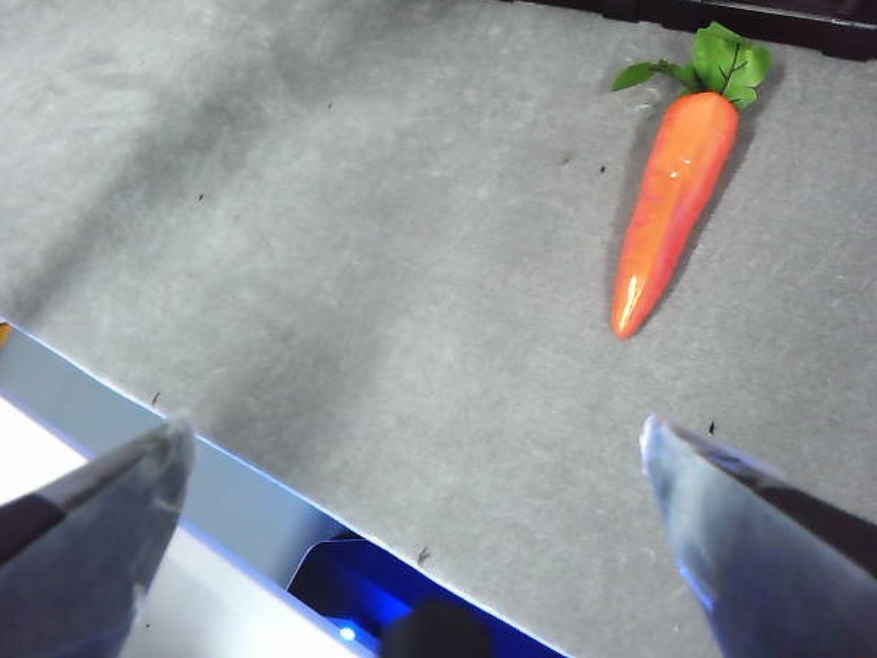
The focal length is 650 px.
- From the tips of the fingers, how far is it to the carrot at (x=671, y=209)?
a. 26.1 cm
b. 12.6 cm
- a
